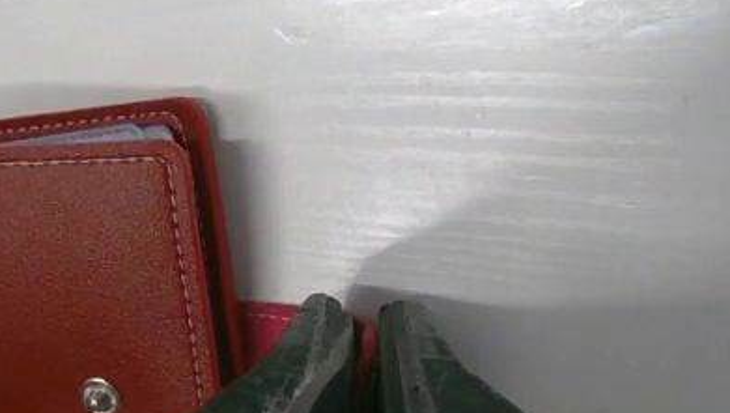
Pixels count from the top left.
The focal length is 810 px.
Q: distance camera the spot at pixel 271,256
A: around 16.2 centimetres
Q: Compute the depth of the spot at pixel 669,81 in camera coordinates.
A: around 12.5 centimetres
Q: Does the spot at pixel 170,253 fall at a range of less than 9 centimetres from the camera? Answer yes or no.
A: no
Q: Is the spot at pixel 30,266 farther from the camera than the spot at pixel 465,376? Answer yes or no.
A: yes
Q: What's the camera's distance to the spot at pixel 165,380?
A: around 15.7 centimetres
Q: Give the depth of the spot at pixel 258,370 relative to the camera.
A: around 10.4 centimetres
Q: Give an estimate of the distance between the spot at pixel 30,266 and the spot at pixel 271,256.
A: around 4.7 centimetres
